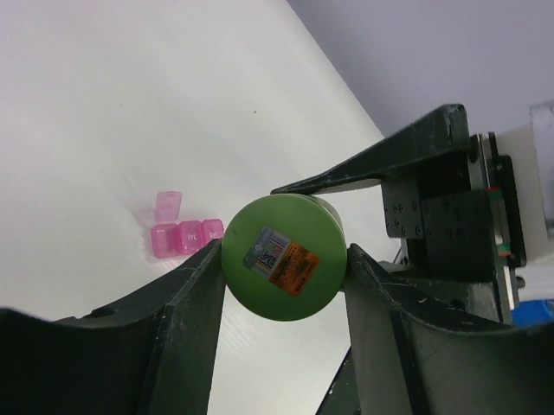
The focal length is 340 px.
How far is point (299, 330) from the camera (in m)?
0.477
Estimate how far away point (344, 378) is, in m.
0.495
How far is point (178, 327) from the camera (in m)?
0.083
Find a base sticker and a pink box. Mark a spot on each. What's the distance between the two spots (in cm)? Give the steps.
Base sticker: pixel (275, 257), depth ≈ 12.7 cm
Pink box: pixel (189, 241), depth ≈ 39.7 cm
Difference across the image ≈ 10.8 cm
Depth difference = 39.7 - 12.7 = 27.0 cm
Distance = sqrt(difference across the image^2 + depth difference^2) = sqrt(10.8^2 + 27.0^2) = 29.1 cm
